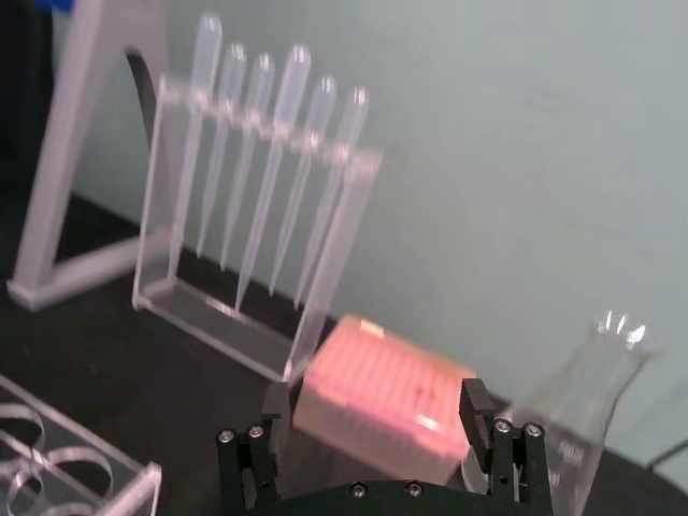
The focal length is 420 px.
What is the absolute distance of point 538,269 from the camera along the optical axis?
634mm

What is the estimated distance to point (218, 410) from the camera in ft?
0.964

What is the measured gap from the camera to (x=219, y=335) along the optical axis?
1.171ft

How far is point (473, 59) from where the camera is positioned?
57.3 centimetres

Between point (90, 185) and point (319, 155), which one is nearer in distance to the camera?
point (319, 155)

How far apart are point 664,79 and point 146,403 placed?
657 mm

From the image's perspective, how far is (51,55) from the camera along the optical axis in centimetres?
75.5

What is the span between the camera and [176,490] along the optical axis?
0.237 meters

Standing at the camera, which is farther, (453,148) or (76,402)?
(453,148)

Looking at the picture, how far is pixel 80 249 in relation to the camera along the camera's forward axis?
1.377ft

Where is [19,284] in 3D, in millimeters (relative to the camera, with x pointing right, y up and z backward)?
(-246, -19, -320)

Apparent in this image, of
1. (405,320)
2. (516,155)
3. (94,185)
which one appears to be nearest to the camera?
(516,155)

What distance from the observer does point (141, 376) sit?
0.299 metres

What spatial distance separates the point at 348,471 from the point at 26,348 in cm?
23.7

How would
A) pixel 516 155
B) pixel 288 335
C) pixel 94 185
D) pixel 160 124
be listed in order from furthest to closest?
pixel 94 185
pixel 516 155
pixel 288 335
pixel 160 124

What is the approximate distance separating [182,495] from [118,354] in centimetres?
12.3

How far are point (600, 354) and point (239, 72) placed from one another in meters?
0.286

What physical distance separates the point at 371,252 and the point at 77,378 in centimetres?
49.8

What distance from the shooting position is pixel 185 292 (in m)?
0.385

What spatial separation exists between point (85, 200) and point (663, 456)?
3.043ft

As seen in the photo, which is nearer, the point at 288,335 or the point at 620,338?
the point at 620,338

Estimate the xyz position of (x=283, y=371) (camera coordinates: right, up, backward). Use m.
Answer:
(-0.048, -0.090, -0.339)

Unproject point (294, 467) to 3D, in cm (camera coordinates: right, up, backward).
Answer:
(-3.1, -13.3, -26.9)
